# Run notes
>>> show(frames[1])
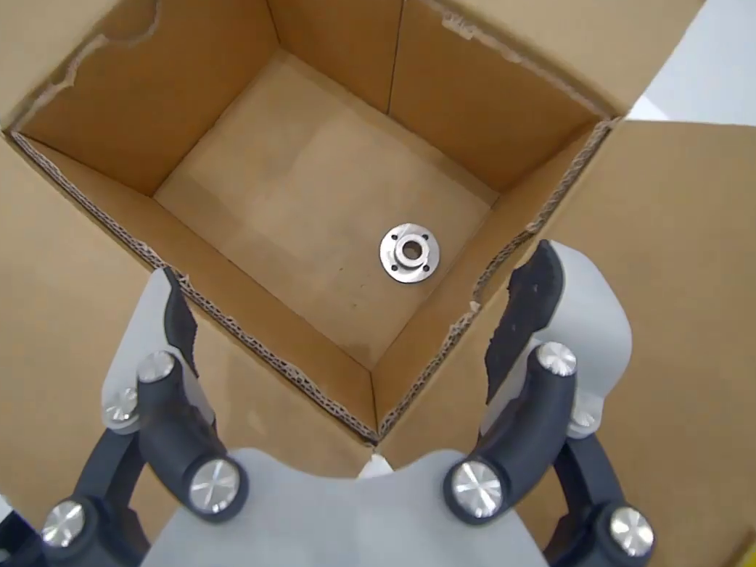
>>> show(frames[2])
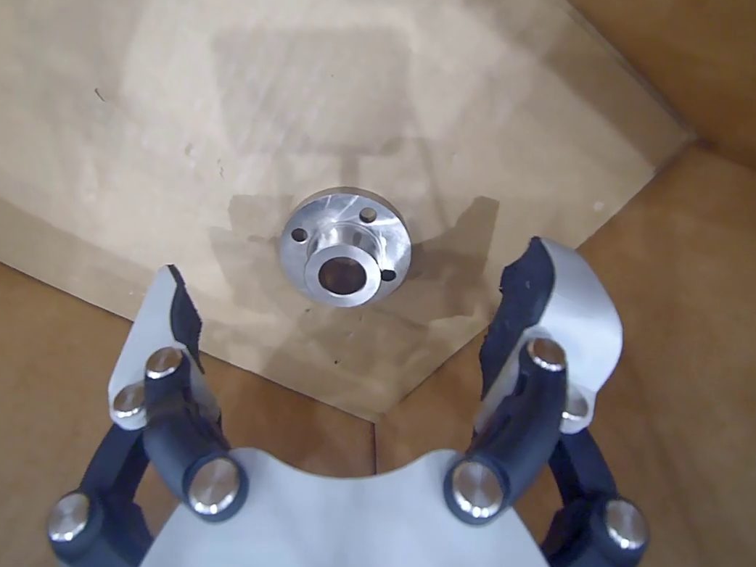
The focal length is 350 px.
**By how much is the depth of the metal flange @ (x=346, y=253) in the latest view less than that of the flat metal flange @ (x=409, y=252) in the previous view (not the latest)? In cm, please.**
20.2 cm

